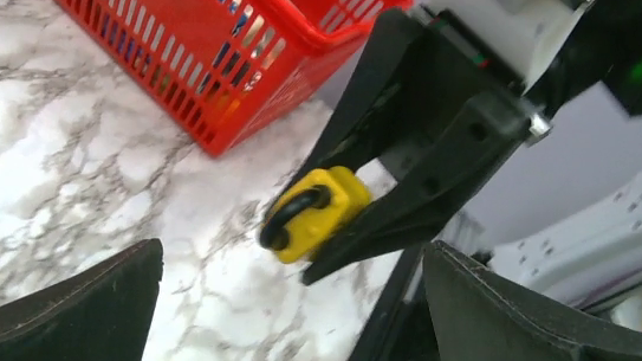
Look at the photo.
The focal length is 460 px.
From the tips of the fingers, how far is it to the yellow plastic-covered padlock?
2.1 inches.
